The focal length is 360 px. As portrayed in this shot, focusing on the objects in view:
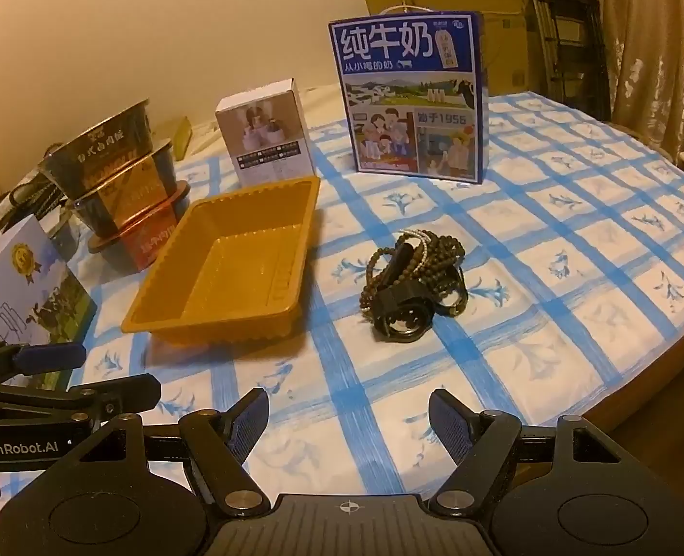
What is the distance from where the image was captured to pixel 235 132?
0.556 meters

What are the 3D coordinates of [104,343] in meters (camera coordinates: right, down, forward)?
(-0.344, 0.087, 0.435)

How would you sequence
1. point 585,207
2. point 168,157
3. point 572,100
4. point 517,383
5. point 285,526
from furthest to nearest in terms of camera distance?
1. point 572,100
2. point 168,157
3. point 585,207
4. point 517,383
5. point 285,526

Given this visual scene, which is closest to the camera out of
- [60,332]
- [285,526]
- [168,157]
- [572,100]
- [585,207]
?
[285,526]

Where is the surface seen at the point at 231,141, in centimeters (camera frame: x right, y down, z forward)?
(-18.8, -23.4, 56.7)

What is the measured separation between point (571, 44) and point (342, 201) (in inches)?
61.42

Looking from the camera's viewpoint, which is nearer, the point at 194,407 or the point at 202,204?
the point at 194,407

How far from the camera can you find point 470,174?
54.2cm

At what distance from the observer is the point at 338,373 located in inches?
13.00

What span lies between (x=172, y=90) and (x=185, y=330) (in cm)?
116.4

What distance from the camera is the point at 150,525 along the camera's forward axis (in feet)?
0.133

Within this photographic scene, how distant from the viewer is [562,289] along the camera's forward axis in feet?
1.145

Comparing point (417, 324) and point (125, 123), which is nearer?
point (417, 324)

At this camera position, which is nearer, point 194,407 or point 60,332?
point 194,407

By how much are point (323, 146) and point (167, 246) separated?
17.76 inches

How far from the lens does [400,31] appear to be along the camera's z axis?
432 mm

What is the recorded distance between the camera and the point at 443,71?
0.449 metres

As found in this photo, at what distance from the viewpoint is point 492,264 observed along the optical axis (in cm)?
39.9

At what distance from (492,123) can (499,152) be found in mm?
180

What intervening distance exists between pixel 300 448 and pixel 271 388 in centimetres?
7.3

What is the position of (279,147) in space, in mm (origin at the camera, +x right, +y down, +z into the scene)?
(-105, -223, 581)

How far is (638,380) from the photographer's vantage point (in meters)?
0.252

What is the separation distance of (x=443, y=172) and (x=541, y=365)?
1.225 feet
